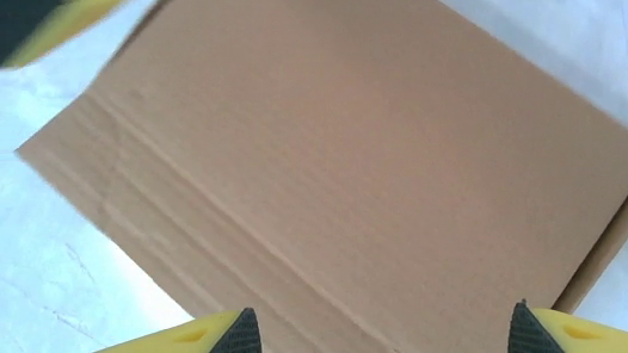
Looking down the gripper's axis, the fingertips are behind the box seen at 314,150 by 0.158 meters.
